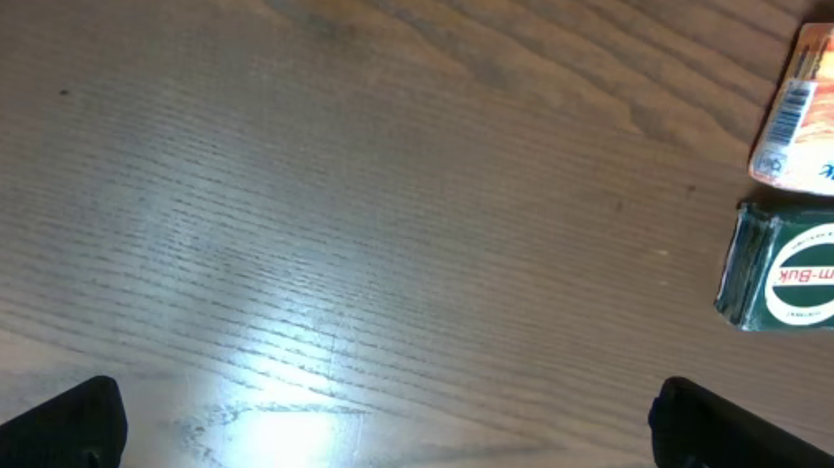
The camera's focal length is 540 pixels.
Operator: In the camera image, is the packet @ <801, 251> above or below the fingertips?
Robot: Above
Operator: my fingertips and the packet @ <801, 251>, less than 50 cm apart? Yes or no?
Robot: Yes
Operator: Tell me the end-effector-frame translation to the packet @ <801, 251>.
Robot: Right 20.5 cm / down 5.5 cm / forward 15.6 cm
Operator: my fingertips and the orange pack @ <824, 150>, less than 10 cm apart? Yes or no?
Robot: No
